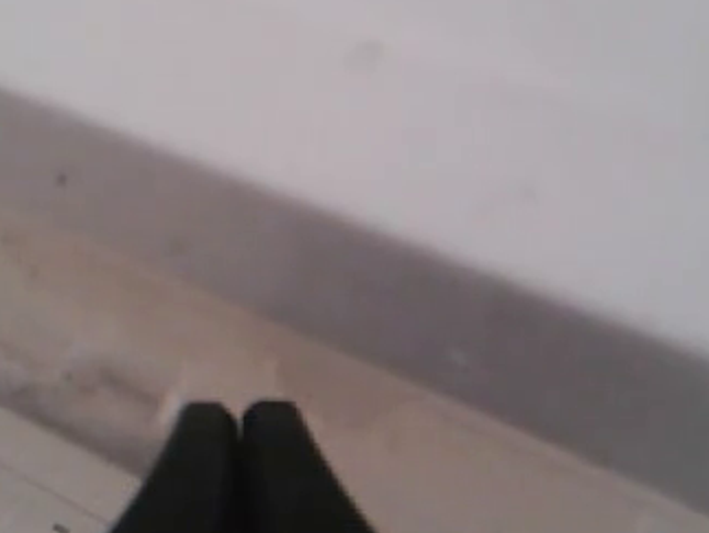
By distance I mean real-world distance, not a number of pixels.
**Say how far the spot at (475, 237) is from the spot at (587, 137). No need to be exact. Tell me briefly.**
Straight line: 14 mm.

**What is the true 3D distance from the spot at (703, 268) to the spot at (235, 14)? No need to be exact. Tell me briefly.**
roughly 46 mm

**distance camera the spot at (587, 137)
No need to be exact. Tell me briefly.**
Approximately 86 mm.

